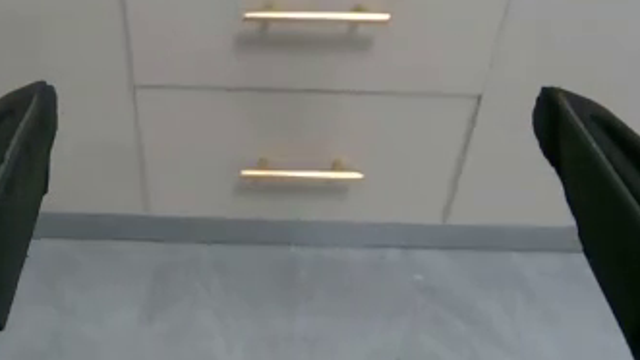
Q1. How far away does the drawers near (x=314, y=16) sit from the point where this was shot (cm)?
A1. It's 65.6 cm away.

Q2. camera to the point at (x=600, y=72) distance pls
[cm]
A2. Approximately 75.8 cm.

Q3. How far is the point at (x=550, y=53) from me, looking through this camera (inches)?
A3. I'd estimate 28.8 in.

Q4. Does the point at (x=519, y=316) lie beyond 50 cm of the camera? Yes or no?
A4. yes

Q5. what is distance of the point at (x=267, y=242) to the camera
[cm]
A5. That's 97.5 cm.

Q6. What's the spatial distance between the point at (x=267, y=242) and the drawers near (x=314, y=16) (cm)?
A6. It comes to 42.1 cm.

